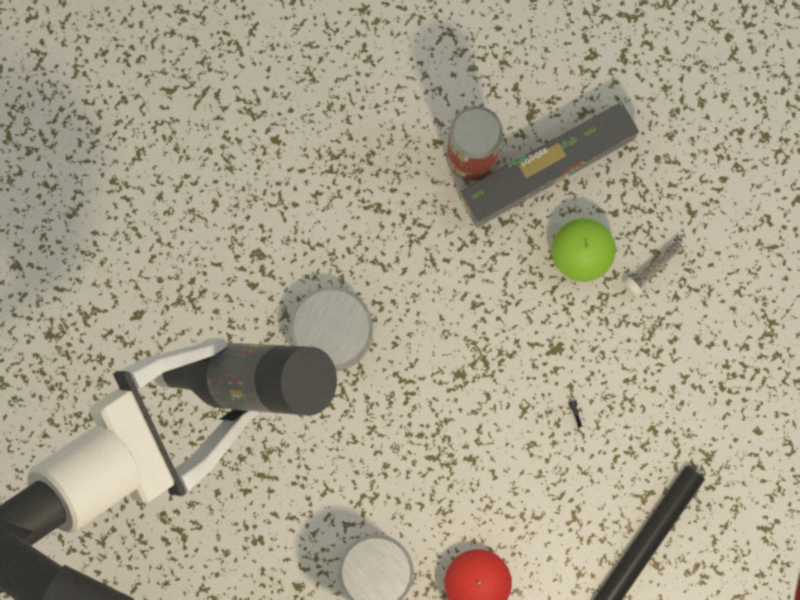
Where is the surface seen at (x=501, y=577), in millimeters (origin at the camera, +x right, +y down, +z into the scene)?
(101, 277, 2278)

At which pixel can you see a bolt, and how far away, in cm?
(652, 269), 235.8 cm

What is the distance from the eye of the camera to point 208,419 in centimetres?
235.2

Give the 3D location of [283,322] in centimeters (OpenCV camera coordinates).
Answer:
(-12.1, 2.3, 236.5)

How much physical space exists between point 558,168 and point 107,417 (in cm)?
60.8

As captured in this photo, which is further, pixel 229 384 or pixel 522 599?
pixel 522 599

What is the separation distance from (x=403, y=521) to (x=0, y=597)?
41.9cm

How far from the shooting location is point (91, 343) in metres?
2.361

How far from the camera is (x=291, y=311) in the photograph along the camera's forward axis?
2366 millimetres

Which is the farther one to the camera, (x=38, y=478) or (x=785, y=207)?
(x=785, y=207)

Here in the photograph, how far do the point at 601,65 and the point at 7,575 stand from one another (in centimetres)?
90.1

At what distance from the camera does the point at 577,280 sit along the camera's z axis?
2338 mm

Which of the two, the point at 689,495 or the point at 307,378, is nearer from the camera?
the point at 307,378

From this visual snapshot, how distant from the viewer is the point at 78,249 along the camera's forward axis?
237.3 cm

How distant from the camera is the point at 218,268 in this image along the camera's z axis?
2.372 meters

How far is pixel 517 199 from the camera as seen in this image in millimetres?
2339

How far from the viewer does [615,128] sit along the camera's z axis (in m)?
2.348

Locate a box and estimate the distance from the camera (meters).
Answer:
[548,164], 2.343 meters

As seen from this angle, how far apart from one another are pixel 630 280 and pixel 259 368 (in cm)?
52.3
